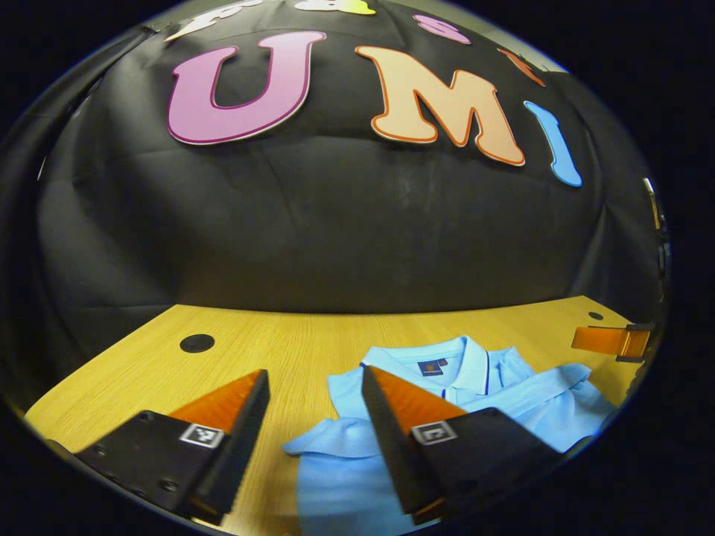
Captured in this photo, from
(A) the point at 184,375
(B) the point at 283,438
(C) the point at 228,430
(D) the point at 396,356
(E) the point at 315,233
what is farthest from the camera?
(E) the point at 315,233

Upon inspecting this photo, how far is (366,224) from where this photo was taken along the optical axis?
1.158 feet

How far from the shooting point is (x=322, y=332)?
34.4 cm

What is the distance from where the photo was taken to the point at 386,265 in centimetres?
37.8

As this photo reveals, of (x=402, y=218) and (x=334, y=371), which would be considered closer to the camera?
(x=334, y=371)

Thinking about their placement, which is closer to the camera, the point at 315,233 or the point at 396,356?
the point at 396,356

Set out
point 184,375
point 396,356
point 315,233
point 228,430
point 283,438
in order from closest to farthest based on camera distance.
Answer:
point 228,430 < point 283,438 < point 184,375 < point 396,356 < point 315,233

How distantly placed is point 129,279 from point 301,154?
1.388ft

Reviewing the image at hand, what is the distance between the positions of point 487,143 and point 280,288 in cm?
47.4

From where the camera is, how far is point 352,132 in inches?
11.96

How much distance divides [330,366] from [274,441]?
130 mm

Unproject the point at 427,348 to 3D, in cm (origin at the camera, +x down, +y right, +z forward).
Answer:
(12.1, 9.9, 29.6)

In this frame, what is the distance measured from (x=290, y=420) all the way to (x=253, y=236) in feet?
0.956

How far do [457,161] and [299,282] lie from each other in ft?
1.150

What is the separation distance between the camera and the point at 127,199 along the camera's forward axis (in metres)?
0.265

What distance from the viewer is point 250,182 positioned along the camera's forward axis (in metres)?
0.308

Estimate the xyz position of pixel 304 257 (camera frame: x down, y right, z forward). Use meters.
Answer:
(-0.019, -0.081, 0.358)

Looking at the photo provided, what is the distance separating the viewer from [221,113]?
10.10 inches

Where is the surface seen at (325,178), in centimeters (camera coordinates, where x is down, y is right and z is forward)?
(-14.9, -4.3, 32.3)

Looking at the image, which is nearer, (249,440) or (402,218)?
(249,440)

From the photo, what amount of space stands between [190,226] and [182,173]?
10.5 cm

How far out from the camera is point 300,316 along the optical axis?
0.389 metres

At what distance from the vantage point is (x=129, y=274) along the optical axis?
1.001ft
